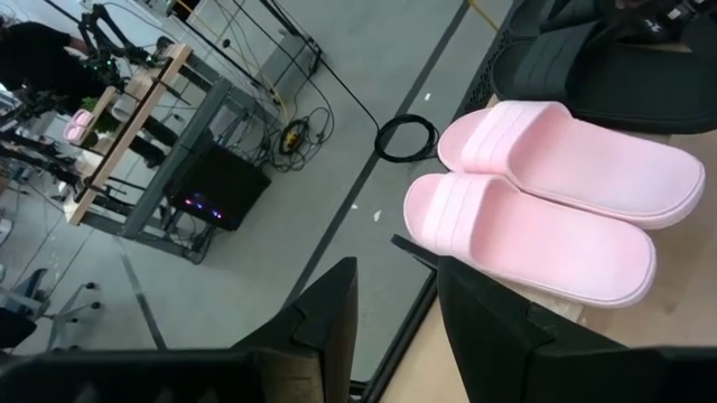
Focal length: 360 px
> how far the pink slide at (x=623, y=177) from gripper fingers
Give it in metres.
It's 0.304 m.
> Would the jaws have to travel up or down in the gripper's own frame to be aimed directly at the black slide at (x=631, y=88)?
In the gripper's own frame, pointing straight at the black slide at (x=631, y=88) requires the gripper to move up.
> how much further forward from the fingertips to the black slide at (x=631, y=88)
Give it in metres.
It's 0.272 m.
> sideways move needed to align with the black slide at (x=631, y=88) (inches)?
It comes to 9.9 in right.
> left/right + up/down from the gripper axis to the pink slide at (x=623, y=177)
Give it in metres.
The sideways and vertical offset from the gripper's axis to the pink slide at (x=623, y=177) is 0.219 m right and 0.029 m down.
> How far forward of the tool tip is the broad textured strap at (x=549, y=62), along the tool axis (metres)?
Approx. 0.317 m.
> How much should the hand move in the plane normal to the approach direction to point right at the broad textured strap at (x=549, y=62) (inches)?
Move the gripper 7.5 in right and 2.7 in up.
